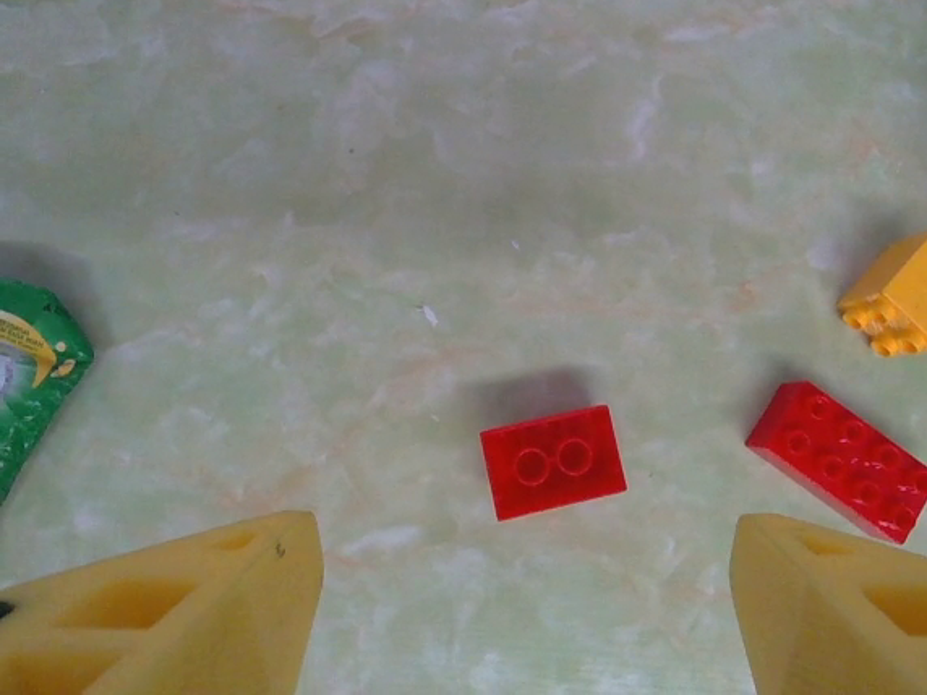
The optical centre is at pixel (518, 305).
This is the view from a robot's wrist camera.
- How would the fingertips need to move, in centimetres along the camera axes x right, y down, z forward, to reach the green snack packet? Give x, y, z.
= [-17.2, -1.4, 13.3]
